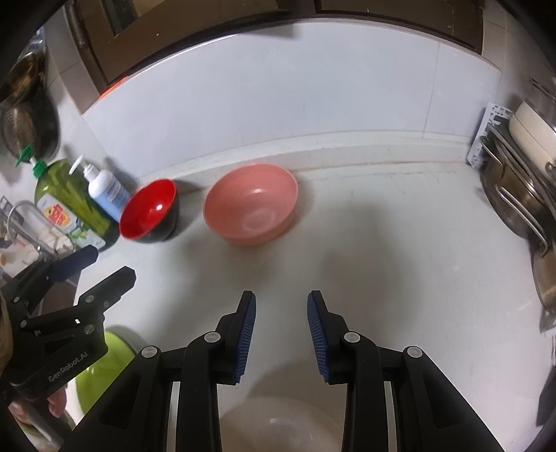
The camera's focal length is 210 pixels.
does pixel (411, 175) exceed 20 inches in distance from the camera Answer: No
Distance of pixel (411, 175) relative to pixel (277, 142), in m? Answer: About 0.243 metres
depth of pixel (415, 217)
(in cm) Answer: About 27.8 centimetres
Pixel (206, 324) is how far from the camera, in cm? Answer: About 24.4 centimetres
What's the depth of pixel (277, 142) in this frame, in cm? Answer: About 32.1 centimetres
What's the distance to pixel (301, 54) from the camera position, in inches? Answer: About 7.8 inches
